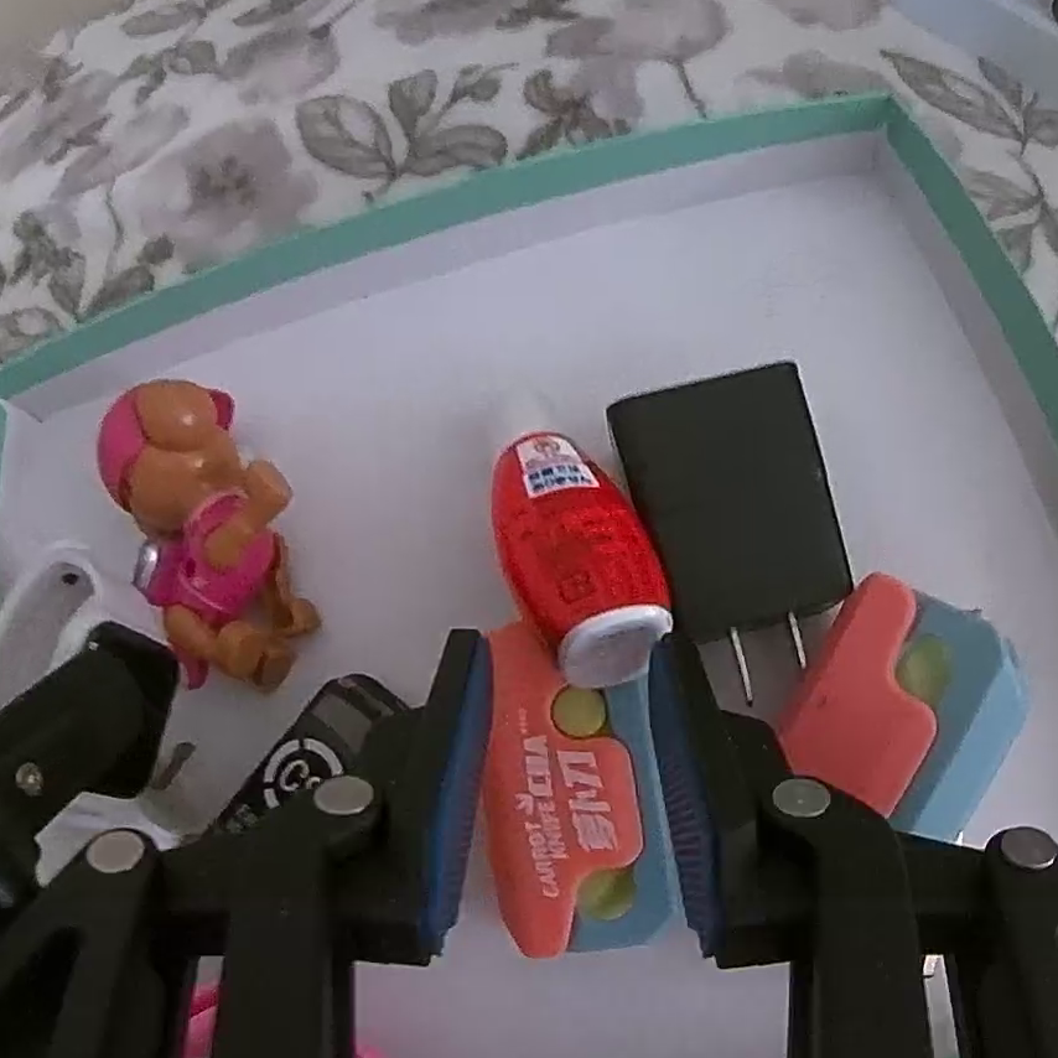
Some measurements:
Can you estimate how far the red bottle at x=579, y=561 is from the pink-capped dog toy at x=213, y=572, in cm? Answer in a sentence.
The estimated distance from the red bottle at x=579, y=561 to the pink-capped dog toy at x=213, y=572 is 8.6 centimeters.

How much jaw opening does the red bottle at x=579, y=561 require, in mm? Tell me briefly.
Edge to edge, the red bottle at x=579, y=561 spans 27 millimeters.

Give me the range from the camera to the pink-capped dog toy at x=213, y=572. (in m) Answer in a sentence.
The estimated depth of the pink-capped dog toy at x=213, y=572 from the camera is 0.158 meters.

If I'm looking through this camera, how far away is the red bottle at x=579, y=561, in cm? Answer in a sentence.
From the lens, the red bottle at x=579, y=561 is about 13.2 centimeters away.

